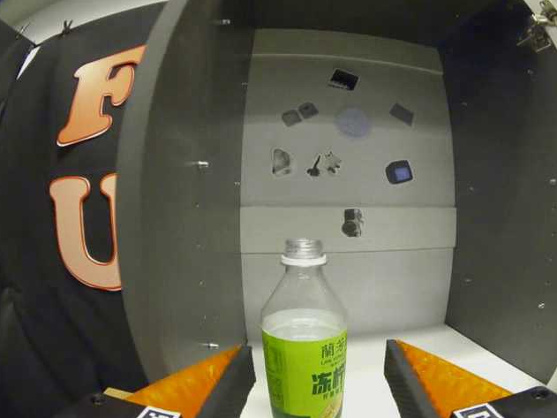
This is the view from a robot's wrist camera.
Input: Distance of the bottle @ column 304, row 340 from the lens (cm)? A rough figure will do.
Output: 16 cm
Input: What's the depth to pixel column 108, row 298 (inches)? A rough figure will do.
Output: 24 in
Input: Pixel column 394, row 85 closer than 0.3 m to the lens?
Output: No
